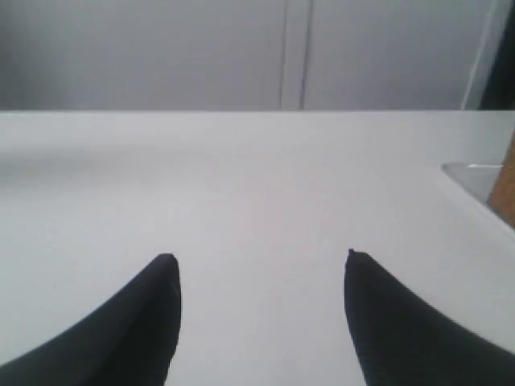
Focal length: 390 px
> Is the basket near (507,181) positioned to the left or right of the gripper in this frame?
Right
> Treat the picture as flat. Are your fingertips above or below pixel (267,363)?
Above
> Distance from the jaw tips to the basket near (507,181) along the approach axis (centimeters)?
28.1 centimeters
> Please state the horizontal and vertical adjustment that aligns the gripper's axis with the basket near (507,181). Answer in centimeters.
Right by 25.6 centimeters, down by 7.8 centimeters
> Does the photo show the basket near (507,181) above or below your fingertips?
Above
